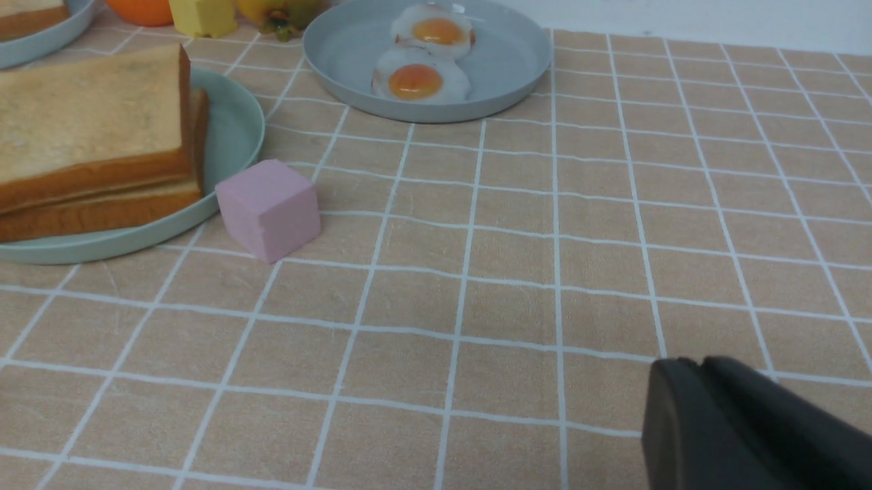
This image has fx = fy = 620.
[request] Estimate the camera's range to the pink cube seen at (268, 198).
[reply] Estimated at 0.301 m.
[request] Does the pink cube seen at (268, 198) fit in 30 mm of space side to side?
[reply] No.
